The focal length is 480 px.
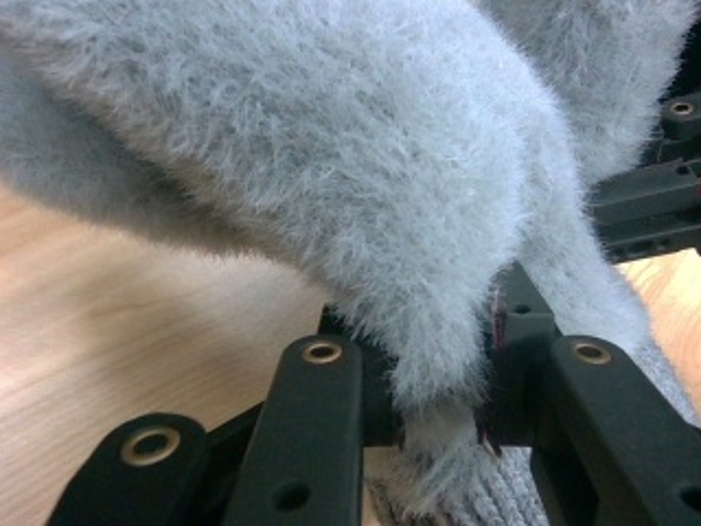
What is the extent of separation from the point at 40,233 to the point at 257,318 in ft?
0.30

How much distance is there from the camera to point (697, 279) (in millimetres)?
343

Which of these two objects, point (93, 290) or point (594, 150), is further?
point (93, 290)

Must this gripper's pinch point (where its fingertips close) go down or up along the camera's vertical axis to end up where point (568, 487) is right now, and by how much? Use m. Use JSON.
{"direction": "down", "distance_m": 0.023}

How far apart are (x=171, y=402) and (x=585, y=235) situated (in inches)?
6.23

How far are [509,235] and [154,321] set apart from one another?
15.6 cm

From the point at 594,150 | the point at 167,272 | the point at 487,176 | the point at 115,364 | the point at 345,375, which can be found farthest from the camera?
the point at 167,272

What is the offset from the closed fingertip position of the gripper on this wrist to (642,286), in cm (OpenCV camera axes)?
(18.6, 0.8, 20.4)

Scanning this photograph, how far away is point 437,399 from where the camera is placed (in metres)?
0.08

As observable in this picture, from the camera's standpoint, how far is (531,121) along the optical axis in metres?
0.10

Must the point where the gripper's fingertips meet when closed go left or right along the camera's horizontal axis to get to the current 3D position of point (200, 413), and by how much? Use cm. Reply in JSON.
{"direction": "left", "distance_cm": 7.5}

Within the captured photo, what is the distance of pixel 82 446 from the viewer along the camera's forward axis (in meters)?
0.17

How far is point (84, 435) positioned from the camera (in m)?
0.17

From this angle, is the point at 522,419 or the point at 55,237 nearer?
the point at 522,419

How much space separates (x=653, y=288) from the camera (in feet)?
1.05

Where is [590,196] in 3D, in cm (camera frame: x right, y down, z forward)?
(5.8, -1.6, 11.1)

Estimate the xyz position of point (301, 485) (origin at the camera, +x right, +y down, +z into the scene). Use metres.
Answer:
(-0.005, 0.023, 0.050)

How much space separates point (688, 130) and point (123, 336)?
0.20 metres

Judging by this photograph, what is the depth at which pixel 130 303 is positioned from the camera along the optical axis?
200mm

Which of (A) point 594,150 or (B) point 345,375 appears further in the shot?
(A) point 594,150

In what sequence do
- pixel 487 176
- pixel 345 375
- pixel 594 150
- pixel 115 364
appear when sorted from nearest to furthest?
pixel 345 375, pixel 487 176, pixel 594 150, pixel 115 364

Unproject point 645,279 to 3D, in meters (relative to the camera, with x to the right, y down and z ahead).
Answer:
(0.208, 0.012, 0.320)

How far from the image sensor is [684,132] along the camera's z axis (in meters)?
0.12

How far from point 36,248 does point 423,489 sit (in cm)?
17.9

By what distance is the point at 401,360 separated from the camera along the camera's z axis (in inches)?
3.21

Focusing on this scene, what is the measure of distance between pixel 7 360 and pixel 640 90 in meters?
0.22

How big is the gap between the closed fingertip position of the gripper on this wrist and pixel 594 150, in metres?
0.06
